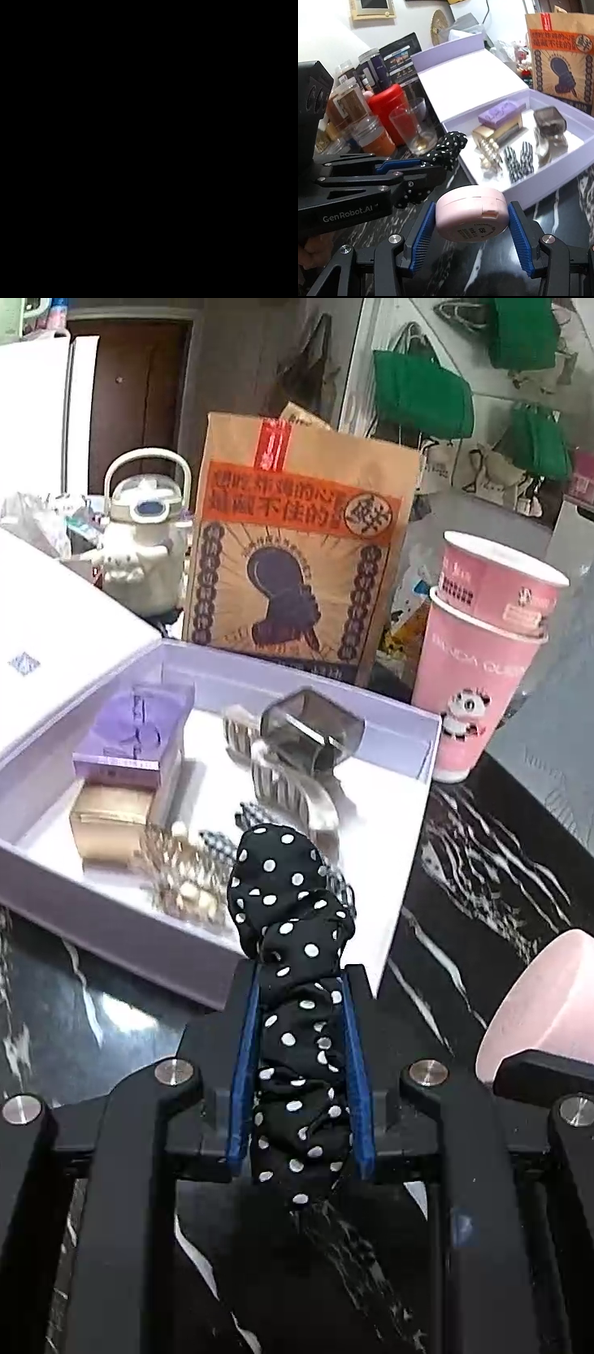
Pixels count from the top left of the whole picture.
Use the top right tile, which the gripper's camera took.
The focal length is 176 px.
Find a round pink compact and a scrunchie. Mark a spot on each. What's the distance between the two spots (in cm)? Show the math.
Round pink compact: at (472, 214), depth ≈ 9.4 cm
Scrunchie: at (447, 145), depth ≈ 17.0 cm
Difference in the image plane ≈ 5.0 cm
Depth difference = 17.0 - 9.4 = 7.6 cm
Distance = √(difference in the image plane² + depth difference²) = √(5.0² + 7.6²) = 9.1 cm
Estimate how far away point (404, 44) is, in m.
0.41
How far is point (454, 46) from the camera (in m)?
0.43
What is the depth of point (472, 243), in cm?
20.8
